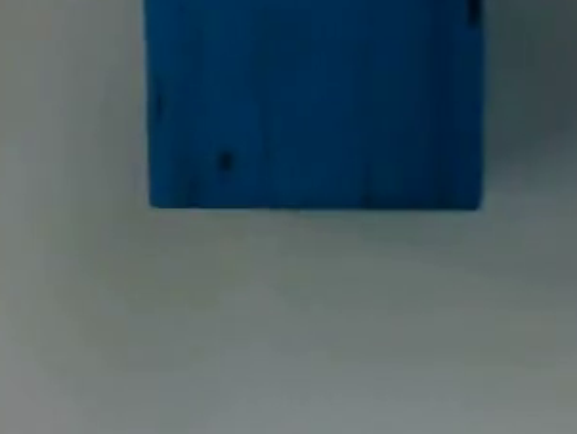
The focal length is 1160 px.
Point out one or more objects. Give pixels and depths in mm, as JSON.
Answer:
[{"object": "block", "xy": [314, 33], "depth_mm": 172}]

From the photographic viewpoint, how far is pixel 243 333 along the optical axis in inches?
8.69

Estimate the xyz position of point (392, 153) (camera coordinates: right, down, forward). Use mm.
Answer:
(15, -9, 171)

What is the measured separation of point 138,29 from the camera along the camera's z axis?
0.224 m

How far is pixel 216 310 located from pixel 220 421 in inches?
0.84

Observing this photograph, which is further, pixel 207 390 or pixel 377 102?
pixel 207 390

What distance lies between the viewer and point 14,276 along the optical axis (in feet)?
0.737

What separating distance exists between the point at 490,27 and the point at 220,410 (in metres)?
0.088

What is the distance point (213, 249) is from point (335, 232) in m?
0.024

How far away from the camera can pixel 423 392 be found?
218 mm

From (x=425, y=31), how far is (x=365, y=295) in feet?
0.211

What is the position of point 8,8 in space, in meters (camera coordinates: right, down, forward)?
(-0.054, -0.040, 0.226)

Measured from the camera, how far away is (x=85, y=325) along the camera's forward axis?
0.223 meters

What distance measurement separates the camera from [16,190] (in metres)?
0.225

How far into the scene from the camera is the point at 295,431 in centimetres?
22.0

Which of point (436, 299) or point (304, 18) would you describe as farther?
point (436, 299)

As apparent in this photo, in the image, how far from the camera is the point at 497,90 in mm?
219

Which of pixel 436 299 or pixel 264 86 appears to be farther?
pixel 436 299
